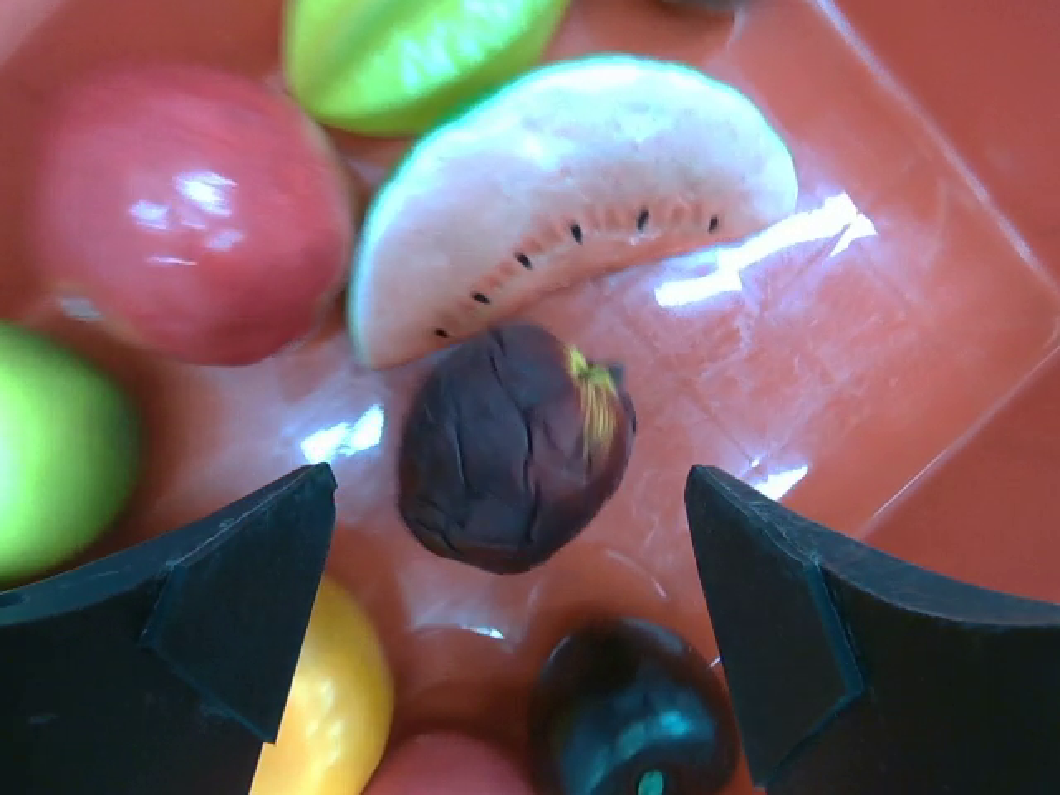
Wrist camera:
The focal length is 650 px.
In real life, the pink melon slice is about 4.7 inches long.
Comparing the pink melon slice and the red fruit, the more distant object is the pink melon slice.
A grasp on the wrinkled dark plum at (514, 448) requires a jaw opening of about 2.3 inches.
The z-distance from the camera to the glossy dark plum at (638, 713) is 6.9 inches.
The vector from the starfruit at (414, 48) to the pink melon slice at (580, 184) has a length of 2.2 inches.
